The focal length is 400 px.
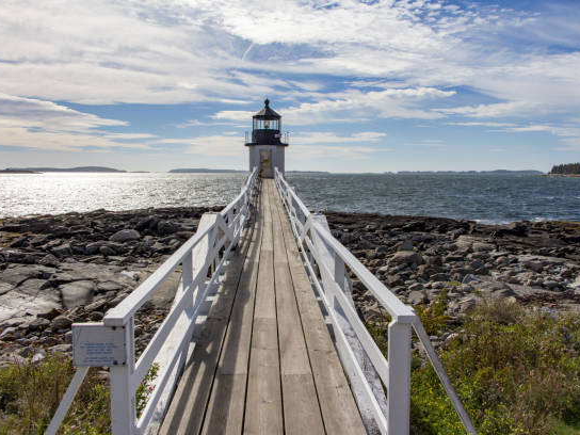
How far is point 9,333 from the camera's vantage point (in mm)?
6732

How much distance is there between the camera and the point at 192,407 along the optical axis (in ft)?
9.74

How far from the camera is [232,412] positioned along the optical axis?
2938 millimetres

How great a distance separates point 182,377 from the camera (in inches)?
132

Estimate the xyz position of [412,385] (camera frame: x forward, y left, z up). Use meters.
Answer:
(4.08, -1.22, -1.69)

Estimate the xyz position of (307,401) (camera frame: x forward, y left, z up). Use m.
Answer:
(3.10, -0.13, -1.41)

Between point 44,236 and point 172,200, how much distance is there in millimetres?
29607

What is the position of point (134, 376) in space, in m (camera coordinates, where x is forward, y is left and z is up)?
(2.13, 0.83, -0.85)

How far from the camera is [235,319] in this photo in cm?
469

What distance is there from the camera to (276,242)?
30.5 ft

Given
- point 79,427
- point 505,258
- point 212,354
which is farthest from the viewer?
point 505,258

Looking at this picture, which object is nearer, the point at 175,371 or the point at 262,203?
the point at 175,371

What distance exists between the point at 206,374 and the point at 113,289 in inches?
272

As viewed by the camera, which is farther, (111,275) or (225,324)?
(111,275)

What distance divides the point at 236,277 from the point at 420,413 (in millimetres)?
3548

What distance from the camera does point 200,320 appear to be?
4565 millimetres

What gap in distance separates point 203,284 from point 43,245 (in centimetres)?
1328

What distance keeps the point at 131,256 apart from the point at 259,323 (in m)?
10.1

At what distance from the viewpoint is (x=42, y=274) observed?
10159mm

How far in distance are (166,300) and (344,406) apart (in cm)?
572

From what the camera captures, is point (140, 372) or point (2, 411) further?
point (2, 411)

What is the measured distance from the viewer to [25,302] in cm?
841

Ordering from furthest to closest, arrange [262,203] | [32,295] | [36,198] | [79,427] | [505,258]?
[36,198] → [262,203] → [505,258] → [32,295] → [79,427]
